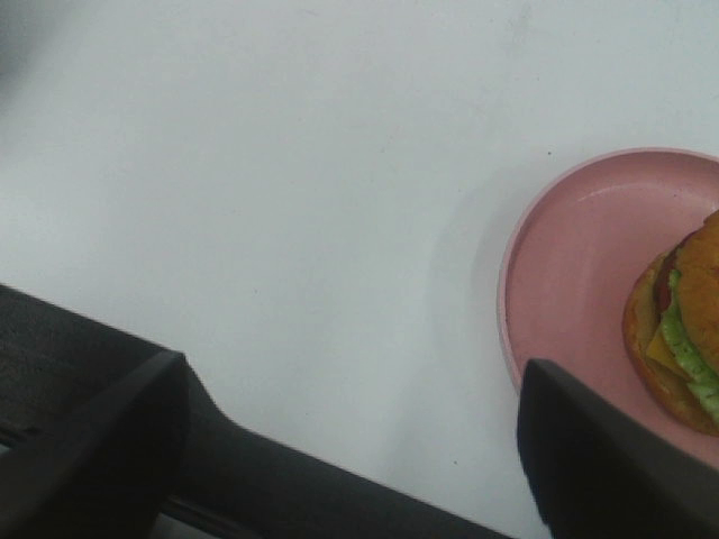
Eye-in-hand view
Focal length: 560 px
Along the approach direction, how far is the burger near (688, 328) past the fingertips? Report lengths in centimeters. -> 13.1 centimeters
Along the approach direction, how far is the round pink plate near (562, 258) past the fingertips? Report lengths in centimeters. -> 21.1 centimeters
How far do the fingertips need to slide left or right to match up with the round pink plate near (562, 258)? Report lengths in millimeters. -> Right by 126 millimeters
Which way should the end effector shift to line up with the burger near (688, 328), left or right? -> Right
